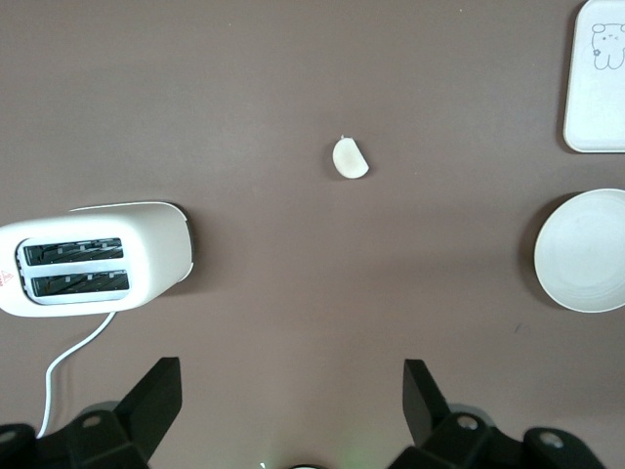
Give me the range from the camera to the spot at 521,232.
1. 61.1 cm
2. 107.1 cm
1.
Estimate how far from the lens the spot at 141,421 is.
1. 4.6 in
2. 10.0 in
1.
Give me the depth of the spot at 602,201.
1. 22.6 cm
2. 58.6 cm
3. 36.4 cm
2.
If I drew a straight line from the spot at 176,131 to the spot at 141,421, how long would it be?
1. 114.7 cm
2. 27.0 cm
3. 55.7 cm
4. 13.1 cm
3.
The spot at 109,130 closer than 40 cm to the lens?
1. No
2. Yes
1.
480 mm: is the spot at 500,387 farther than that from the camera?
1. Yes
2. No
1.
